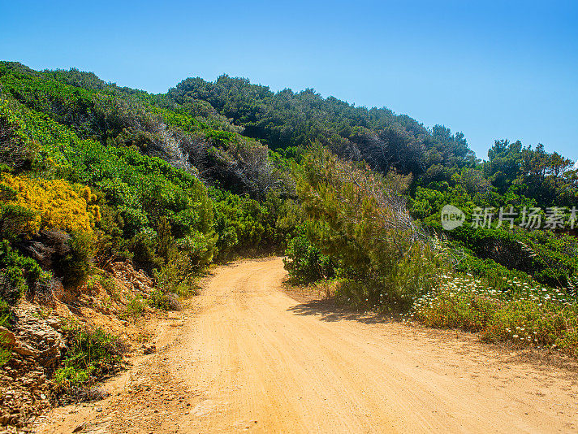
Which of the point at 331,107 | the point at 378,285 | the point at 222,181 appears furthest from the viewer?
the point at 331,107

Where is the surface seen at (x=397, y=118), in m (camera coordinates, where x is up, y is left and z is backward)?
(13.19, -14.51, -46.45)

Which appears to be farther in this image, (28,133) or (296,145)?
(296,145)

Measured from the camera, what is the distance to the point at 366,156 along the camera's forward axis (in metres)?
35.8

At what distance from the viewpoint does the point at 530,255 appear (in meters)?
9.75

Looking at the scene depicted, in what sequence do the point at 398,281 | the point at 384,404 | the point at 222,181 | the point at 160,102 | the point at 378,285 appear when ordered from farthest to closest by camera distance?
the point at 160,102
the point at 222,181
the point at 378,285
the point at 398,281
the point at 384,404

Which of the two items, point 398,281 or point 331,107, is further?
point 331,107

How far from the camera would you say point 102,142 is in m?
22.5

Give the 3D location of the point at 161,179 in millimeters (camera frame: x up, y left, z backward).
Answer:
(1529, 5129, -14270)

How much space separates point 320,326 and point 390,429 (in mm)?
4645

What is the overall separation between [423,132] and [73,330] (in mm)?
43354

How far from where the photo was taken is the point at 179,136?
25.1 m

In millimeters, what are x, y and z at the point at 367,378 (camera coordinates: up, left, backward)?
(-2262, -1103, -4892)

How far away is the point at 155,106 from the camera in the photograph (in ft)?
108

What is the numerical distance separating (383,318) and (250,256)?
51.2ft

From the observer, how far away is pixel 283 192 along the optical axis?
26.5 meters

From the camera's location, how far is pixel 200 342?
7158 mm

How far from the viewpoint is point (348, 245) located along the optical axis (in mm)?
9709

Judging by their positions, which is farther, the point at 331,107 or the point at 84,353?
the point at 331,107

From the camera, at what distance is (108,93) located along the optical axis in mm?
29217

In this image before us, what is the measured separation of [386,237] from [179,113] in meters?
31.9

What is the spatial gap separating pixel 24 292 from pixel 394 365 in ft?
18.8

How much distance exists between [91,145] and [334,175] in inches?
392
